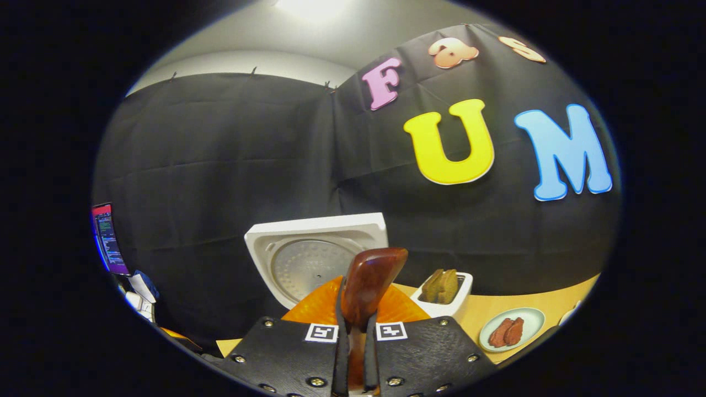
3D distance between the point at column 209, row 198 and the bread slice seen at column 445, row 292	979 millimetres.
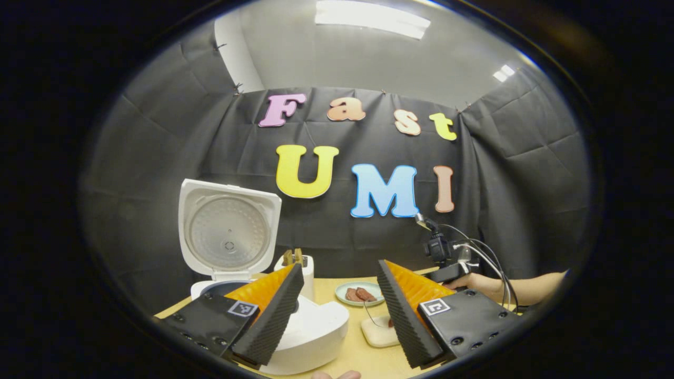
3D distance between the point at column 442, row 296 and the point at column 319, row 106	1172 millimetres.
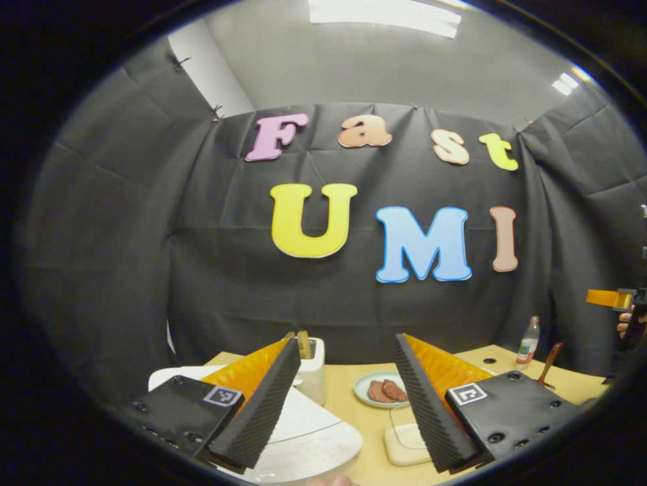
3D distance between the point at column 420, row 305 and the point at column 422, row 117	1017 millimetres.
